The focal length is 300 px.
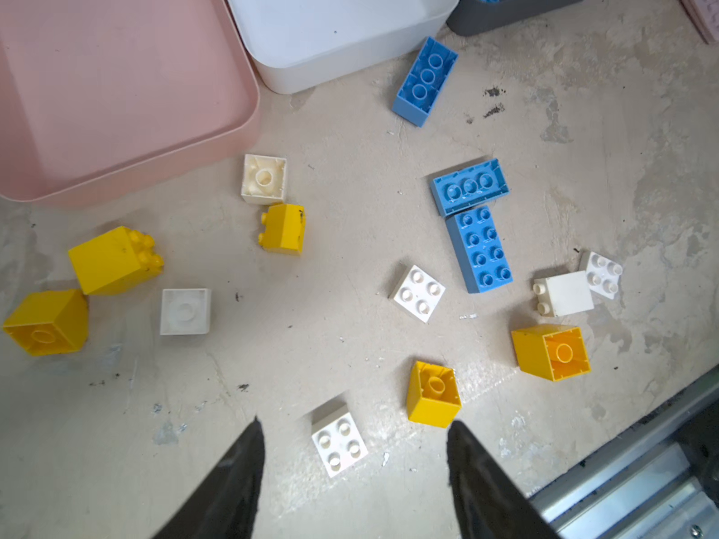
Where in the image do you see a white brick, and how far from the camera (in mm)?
(339, 440), 224 mm

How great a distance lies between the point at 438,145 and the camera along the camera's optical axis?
0.279 m

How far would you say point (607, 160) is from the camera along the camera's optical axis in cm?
29.9

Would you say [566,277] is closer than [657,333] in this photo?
Yes

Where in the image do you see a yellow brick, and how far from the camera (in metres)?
[433, 393], 0.232 metres

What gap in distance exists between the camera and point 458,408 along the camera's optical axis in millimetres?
226

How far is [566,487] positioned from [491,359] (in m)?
0.116

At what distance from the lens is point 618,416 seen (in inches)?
10.77

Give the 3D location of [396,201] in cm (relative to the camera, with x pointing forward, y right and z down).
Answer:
(26.8, 3.2, -5.7)

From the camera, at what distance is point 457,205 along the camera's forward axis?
26.8cm

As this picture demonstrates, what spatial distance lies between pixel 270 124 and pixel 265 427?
233 millimetres

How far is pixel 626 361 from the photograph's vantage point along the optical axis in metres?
0.280

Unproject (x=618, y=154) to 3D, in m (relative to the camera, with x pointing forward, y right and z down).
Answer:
(0.301, 0.256, -0.107)

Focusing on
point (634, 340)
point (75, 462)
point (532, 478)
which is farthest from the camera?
point (634, 340)

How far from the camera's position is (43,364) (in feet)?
0.732

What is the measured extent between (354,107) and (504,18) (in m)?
0.164

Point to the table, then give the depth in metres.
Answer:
(643, 162), 0.303 metres

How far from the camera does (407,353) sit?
25.6cm

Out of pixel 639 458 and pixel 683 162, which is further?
pixel 683 162

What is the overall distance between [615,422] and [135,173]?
17.02 inches
